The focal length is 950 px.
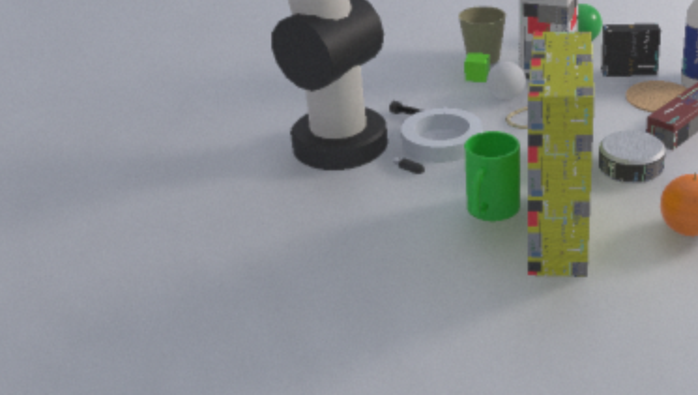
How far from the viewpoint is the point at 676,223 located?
40.94 inches

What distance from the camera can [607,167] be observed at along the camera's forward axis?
1.18 m

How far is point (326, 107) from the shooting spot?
124.5cm

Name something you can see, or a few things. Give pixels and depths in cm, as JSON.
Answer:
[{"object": "box", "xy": [560, 152], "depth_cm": 94.5}, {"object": "can", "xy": [631, 156], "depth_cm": 115.8}]

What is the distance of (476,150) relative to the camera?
3.756 ft

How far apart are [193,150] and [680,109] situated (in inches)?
26.18

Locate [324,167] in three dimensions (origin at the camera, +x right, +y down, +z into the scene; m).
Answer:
(-0.030, -0.039, 1.264)

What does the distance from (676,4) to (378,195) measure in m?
0.79

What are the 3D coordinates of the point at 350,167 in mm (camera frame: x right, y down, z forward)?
(3, -39, 1262)

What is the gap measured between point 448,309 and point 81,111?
2.383ft

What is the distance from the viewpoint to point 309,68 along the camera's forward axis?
3.943 feet

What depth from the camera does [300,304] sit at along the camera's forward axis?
3.415ft

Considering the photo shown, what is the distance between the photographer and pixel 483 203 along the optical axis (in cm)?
112.0

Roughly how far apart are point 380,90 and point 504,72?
0.658ft

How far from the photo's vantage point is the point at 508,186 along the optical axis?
1.11 m
